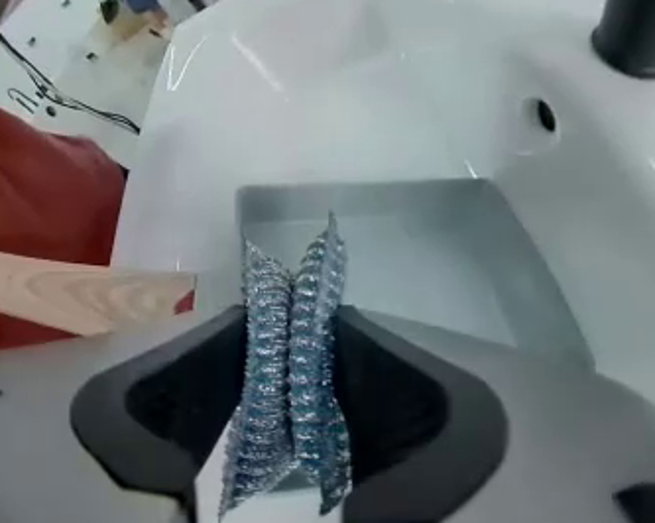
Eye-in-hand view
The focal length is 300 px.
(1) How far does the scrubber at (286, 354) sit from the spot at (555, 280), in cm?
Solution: roughly 18.7 cm
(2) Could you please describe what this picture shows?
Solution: A dark gripper holds a shiny, silvery, ridged piece of material over a glossy white sink basin with a grey rectangular tray in it, with a red item and a piece of wood at the left.
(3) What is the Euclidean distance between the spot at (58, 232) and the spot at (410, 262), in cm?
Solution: Just about 26.1 cm.
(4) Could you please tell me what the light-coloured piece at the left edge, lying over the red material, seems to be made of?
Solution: It seems to be made of wood, as a grain pattern is visible on it.
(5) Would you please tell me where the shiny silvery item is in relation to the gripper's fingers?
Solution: The shiny silvery item is held between the two dark gripper fingers.
